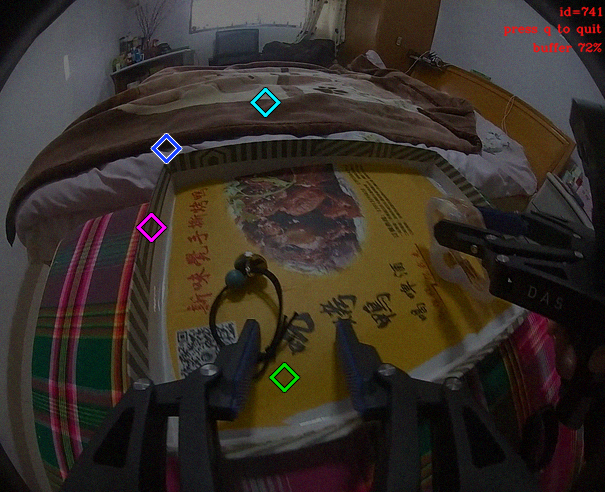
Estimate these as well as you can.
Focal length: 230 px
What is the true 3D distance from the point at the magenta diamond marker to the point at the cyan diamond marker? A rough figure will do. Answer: Around 548 mm.
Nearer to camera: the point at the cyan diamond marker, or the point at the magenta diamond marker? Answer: The point at the magenta diamond marker is the nearer one.
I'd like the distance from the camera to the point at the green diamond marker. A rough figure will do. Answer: The camera is 114 mm from the point at the green diamond marker.
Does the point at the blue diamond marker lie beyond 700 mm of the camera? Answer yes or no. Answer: no
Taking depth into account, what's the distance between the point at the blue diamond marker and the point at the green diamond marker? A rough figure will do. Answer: Around 423 mm, point to point.
